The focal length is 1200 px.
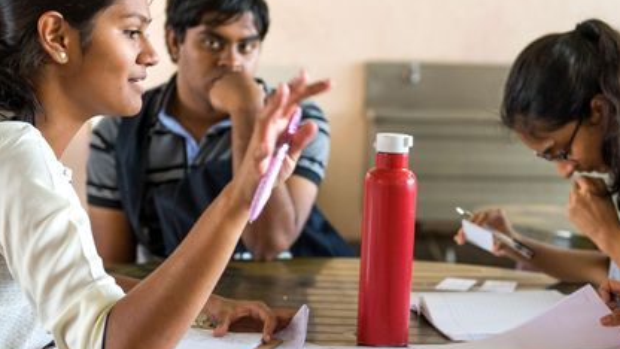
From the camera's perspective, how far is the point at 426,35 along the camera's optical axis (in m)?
5.56

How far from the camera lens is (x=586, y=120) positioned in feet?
6.71

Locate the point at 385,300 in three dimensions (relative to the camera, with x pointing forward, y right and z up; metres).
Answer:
(1.52, 0.10, -0.16)

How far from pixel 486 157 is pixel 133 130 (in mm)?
3102

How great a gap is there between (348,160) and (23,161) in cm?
433

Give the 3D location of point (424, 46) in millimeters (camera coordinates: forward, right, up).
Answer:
(5556, 526, 588)

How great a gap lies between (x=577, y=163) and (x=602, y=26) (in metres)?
0.24

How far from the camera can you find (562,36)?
6.78ft

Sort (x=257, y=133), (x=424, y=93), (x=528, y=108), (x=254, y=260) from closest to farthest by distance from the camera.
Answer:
(x=257, y=133) → (x=528, y=108) → (x=254, y=260) → (x=424, y=93)

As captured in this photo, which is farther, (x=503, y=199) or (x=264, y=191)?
(x=503, y=199)

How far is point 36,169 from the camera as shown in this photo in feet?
4.29

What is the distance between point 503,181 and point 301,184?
3029 millimetres

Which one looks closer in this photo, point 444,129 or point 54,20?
point 54,20

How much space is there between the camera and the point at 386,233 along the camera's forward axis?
4.98ft

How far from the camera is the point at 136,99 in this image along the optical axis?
1.57 metres

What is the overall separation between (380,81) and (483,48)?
0.50 m

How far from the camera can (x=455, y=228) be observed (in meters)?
5.50

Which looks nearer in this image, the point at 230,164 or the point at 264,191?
the point at 264,191

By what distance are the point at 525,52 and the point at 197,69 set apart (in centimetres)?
90

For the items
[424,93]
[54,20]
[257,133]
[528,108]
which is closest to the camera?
[257,133]

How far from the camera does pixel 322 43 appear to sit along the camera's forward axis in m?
5.55

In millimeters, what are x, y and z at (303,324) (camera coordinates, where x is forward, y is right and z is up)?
(1623, -9, -202)

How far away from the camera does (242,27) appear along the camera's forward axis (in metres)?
2.73
